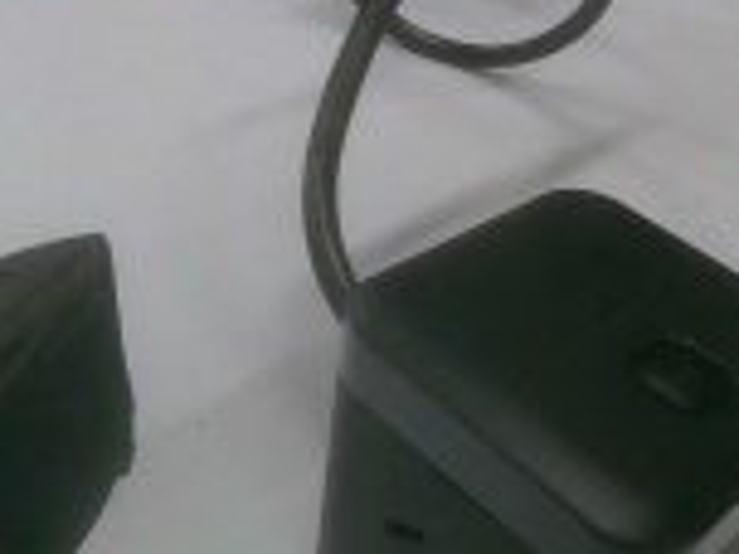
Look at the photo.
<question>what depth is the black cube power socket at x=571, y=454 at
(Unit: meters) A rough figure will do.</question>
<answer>0.13 m.</answer>
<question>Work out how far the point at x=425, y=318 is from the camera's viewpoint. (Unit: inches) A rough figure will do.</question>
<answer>6 in.</answer>
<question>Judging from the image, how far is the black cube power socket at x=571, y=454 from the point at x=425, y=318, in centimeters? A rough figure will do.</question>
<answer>3 cm.</answer>
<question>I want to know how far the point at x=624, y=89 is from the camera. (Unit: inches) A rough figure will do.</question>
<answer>13 in.</answer>
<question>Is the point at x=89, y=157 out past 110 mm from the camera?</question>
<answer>Yes.</answer>
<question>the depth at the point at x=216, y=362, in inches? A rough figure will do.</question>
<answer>9 in.</answer>
